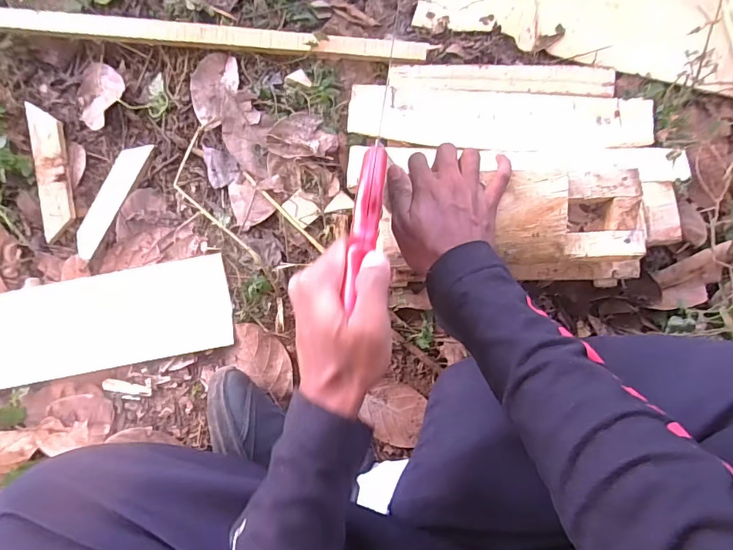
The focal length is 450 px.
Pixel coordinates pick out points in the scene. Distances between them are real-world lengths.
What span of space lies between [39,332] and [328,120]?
16.68 inches

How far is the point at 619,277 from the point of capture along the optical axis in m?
0.511

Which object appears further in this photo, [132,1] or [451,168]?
[132,1]

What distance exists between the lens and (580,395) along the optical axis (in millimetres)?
279

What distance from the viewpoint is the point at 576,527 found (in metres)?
0.272

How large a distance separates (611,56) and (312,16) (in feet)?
1.174

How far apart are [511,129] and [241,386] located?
1.357 feet

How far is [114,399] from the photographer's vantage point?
536 mm

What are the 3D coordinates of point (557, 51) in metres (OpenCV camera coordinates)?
(0.230, -0.269, 0.544)

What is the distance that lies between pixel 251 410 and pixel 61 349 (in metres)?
0.261

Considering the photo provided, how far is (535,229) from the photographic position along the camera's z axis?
1.419ft

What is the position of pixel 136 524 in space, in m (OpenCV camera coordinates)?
(-0.170, 0.184, 0.336)

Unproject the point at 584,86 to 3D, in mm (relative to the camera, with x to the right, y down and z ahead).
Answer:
(251, -218, 522)

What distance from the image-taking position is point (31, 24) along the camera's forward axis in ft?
1.789

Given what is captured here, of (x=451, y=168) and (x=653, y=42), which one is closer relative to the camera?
(x=451, y=168)

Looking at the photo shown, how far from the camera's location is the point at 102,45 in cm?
55.5

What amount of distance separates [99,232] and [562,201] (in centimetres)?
51.6

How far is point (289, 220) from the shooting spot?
534 millimetres

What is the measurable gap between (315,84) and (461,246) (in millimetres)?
292

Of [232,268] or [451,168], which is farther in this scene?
[232,268]

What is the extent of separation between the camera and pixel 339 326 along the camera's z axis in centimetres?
27.7
